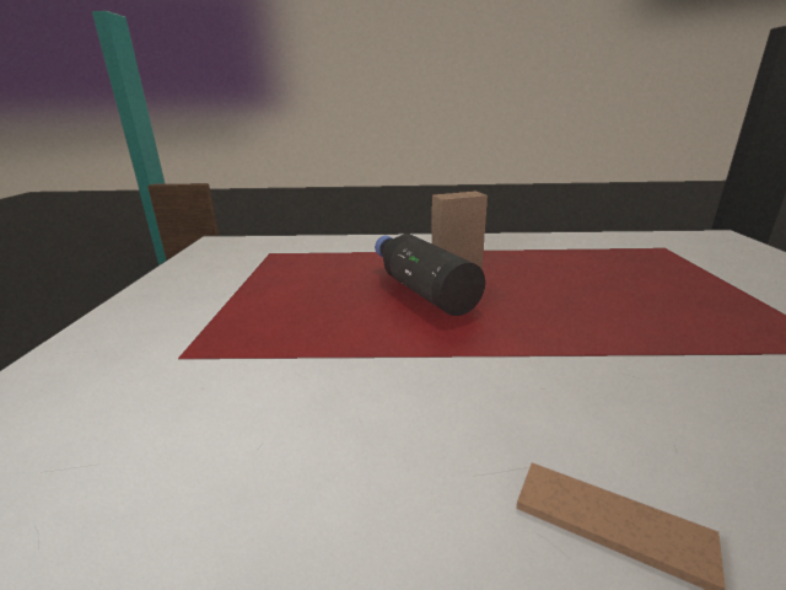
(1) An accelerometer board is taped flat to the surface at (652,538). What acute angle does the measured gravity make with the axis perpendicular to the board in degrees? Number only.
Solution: 0
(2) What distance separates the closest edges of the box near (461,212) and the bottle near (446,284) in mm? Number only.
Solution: 15
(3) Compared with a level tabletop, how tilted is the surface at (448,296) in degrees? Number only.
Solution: 90
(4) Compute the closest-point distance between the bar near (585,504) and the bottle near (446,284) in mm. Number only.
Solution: 201
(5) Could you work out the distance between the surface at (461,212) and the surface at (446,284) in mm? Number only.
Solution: 145
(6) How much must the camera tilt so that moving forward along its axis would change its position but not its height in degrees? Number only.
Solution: 24
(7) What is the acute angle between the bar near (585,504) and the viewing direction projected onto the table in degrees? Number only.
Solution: 59
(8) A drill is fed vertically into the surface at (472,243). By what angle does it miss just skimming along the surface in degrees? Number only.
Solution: 0
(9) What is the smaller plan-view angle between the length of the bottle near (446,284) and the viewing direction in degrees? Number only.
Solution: 28
